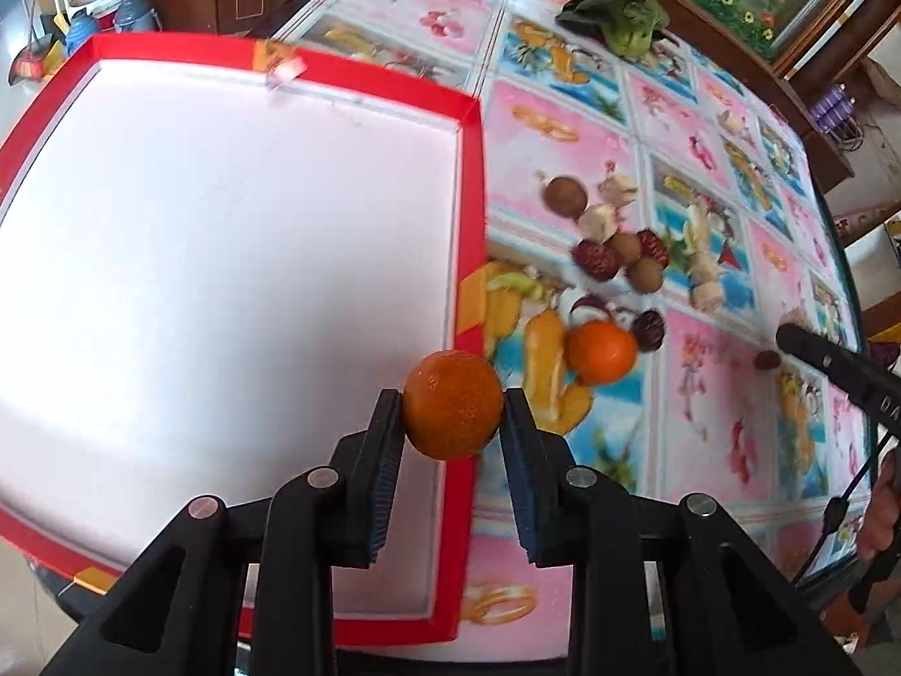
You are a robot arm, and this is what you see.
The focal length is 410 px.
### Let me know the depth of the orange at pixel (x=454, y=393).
About 4.1 inches.

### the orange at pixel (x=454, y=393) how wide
About 1.1 inches.

